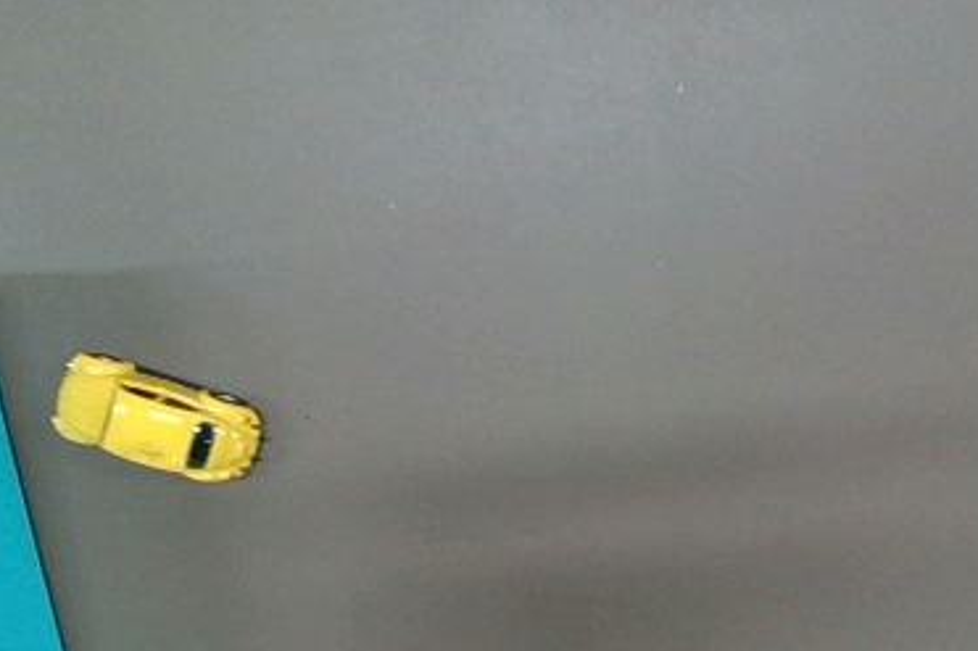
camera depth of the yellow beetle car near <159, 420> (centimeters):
51.9
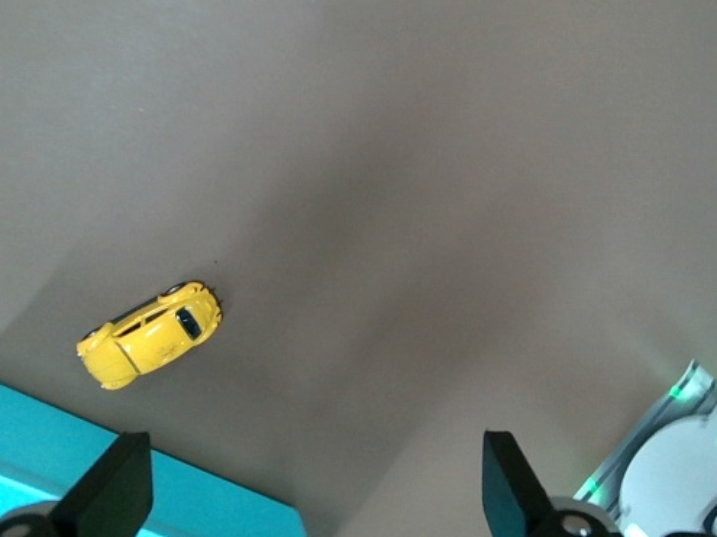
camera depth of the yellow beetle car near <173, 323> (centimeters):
40.3
